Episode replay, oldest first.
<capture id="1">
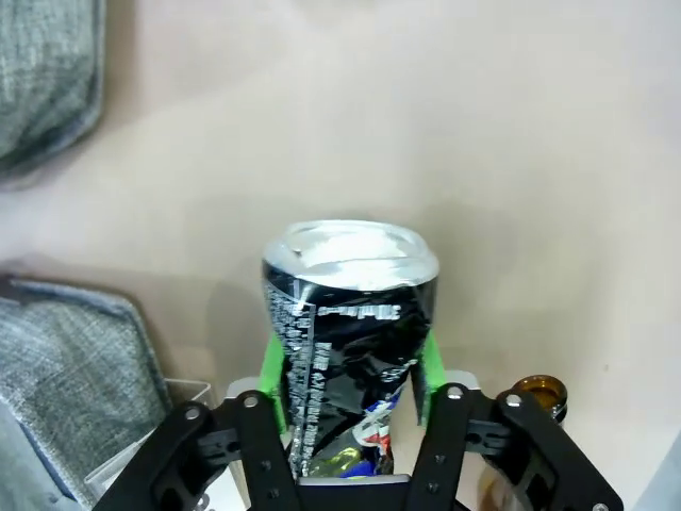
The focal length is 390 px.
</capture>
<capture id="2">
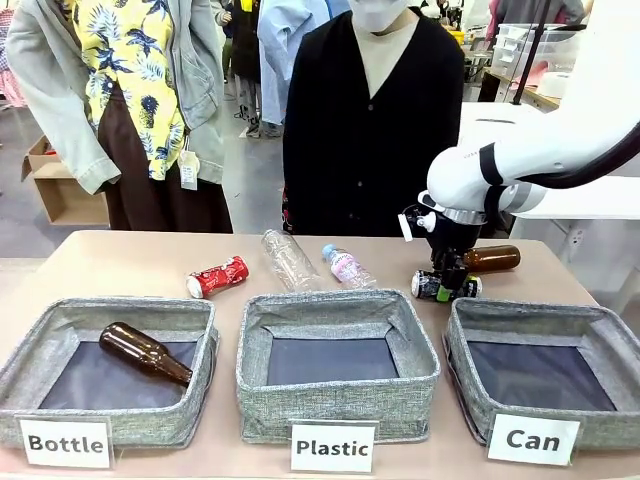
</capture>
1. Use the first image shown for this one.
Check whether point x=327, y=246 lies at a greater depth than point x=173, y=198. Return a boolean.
False
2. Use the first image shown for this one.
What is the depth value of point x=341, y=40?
12.6 cm.
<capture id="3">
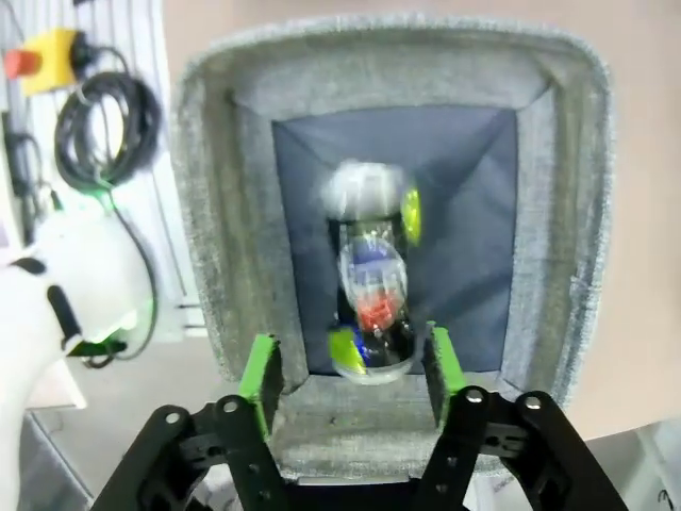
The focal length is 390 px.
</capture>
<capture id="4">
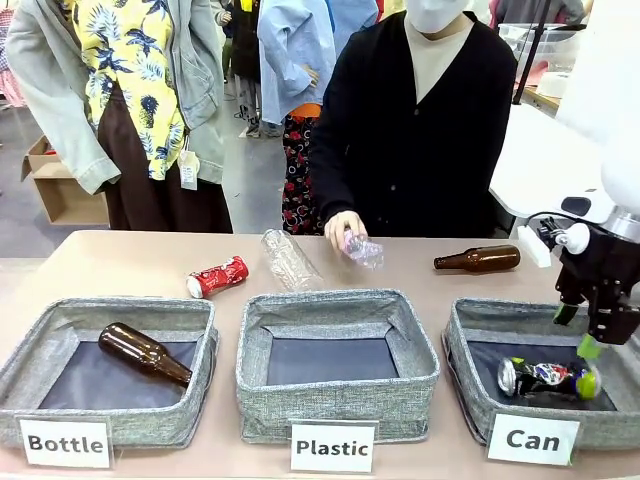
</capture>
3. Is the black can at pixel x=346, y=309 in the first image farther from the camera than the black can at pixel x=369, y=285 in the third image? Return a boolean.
False
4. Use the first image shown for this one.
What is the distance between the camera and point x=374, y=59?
12.7 cm.
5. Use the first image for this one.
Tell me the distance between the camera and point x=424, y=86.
12.9 cm.
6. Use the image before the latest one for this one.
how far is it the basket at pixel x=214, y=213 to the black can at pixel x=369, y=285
9.7 cm.
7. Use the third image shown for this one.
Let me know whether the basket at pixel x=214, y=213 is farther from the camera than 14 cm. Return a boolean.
True
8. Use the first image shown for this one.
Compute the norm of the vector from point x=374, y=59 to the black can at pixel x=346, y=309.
8.9 cm.
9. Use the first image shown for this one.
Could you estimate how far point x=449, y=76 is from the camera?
12.6 cm.
